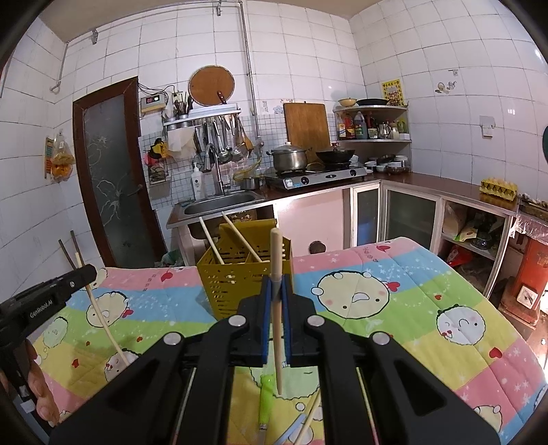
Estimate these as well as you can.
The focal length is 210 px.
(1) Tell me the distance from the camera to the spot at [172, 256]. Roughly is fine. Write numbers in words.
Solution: five feet
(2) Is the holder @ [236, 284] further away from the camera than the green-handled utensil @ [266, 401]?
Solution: yes
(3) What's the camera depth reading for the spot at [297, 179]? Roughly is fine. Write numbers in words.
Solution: four feet
